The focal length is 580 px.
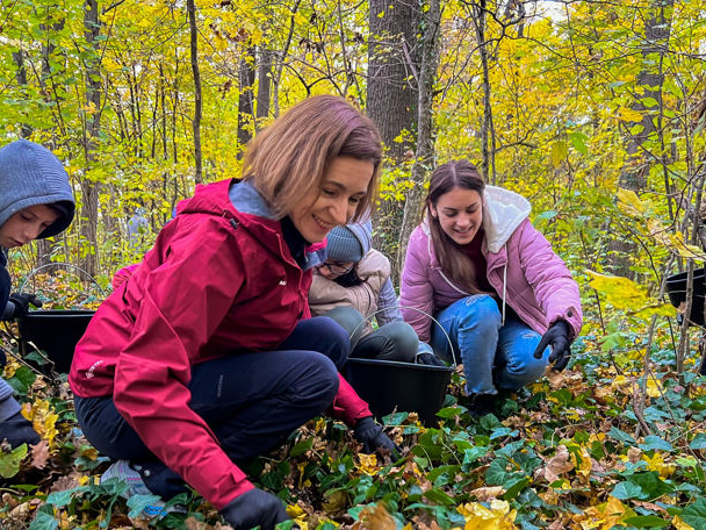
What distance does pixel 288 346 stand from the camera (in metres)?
2.19

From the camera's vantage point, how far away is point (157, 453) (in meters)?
1.49

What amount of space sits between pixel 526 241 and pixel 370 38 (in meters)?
3.29

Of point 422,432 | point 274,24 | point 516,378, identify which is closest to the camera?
point 422,432

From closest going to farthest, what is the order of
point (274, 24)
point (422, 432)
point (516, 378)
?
point (422, 432) → point (516, 378) → point (274, 24)

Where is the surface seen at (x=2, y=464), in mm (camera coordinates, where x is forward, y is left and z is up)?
(1807, 1046, -597)

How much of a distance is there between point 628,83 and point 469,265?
1503 millimetres

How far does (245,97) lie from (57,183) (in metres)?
9.66

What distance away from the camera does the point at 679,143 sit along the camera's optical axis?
12.4 feet

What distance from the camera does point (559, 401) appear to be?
262 centimetres

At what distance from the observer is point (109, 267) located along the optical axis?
277 inches

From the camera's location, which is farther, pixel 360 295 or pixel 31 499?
pixel 360 295

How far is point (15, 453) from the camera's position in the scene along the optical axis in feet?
6.01

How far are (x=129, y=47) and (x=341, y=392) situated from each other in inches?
205

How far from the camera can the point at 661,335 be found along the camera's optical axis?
447cm

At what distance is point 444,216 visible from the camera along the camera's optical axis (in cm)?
285

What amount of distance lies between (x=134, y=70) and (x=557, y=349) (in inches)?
223

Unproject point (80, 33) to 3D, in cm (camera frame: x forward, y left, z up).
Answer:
(480, 218, 186)

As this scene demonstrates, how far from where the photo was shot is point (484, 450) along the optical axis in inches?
75.9

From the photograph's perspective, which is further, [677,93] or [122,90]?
[122,90]

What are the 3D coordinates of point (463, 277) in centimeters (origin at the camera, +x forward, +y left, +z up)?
(301, -58, -6)

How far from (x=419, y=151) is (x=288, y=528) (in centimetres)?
351

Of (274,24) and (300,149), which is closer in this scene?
(300,149)
